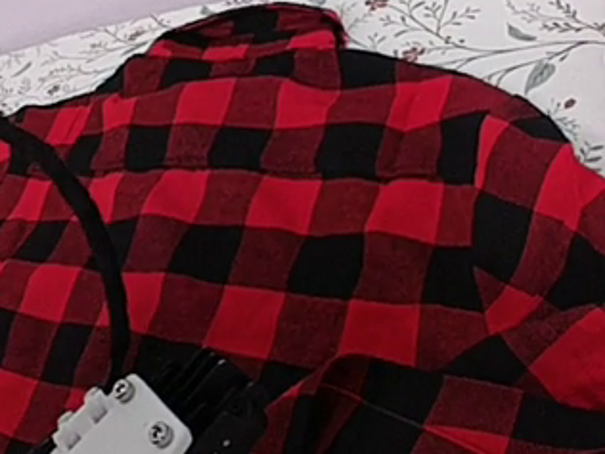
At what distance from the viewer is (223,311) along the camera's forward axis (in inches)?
14.04

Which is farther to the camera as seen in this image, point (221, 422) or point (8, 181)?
point (8, 181)

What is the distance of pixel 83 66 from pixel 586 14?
0.45 meters

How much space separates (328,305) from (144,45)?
0.35 m

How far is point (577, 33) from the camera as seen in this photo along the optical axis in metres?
0.39

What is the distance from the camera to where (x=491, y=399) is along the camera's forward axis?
24.2cm

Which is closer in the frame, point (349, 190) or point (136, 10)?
point (349, 190)

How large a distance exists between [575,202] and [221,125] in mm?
245

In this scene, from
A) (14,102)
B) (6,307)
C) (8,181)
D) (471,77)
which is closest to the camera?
(471,77)

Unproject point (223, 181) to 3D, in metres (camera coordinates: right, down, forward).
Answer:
(-0.050, -0.029, 0.410)

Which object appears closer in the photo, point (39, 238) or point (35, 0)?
point (39, 238)

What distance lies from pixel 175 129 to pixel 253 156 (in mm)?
72

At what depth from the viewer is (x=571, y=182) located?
0.946 ft

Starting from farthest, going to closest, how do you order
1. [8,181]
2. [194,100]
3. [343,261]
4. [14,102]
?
[14,102], [8,181], [194,100], [343,261]

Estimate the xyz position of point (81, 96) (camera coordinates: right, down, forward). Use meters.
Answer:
(-0.192, -0.114, 0.539)

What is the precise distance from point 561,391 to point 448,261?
10.2 centimetres

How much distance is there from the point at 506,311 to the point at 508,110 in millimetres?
117

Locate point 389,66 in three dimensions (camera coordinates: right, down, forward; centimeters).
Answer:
(5.5, -10.4, 41.1)

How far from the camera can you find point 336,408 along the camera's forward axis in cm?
27.6

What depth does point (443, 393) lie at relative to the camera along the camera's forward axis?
0.26 m

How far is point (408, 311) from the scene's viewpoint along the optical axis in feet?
1.03

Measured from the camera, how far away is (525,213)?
311mm

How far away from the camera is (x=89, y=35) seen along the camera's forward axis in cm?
63.0
